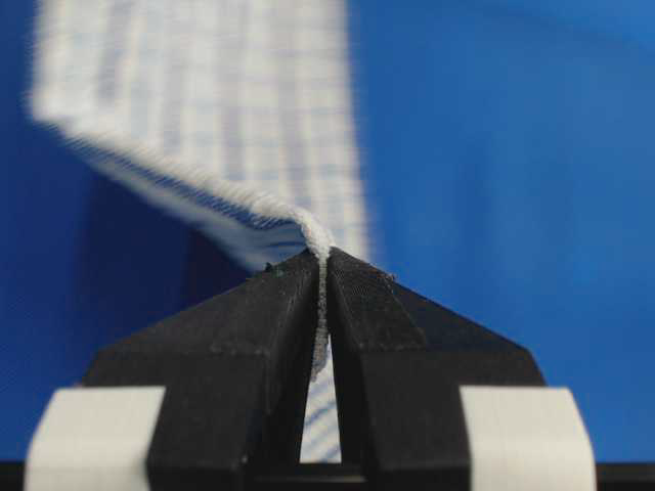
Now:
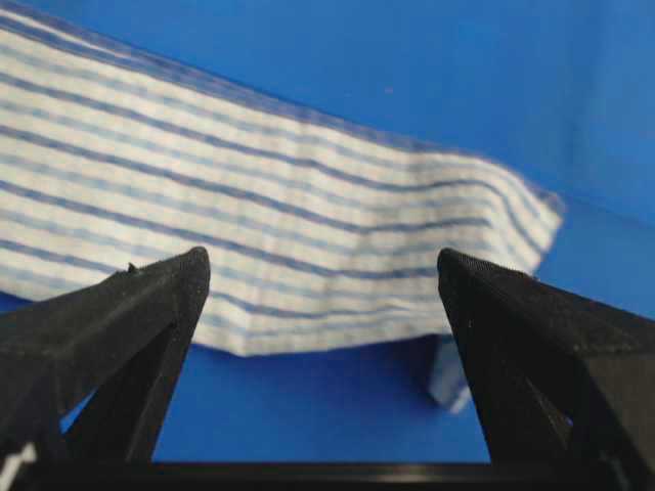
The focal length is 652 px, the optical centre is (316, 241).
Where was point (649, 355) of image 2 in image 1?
on the gripper
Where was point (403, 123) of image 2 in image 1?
out of view
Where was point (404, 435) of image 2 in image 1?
hidden
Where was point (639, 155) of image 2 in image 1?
out of view
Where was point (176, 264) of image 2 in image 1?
on the gripper
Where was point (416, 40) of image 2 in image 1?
out of view
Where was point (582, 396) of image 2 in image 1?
on the gripper
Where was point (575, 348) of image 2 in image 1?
on the gripper
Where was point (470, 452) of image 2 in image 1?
hidden
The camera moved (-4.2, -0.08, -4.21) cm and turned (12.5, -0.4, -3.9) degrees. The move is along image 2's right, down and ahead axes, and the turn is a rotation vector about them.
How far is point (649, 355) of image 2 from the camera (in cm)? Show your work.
Match in image 1: it moves with the camera, so can't triangulate
Estimated depth ≈ 9.2 cm
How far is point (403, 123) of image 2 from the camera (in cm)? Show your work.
Match in image 1: out of view, so can't triangulate
Estimated depth ≈ 35.9 cm
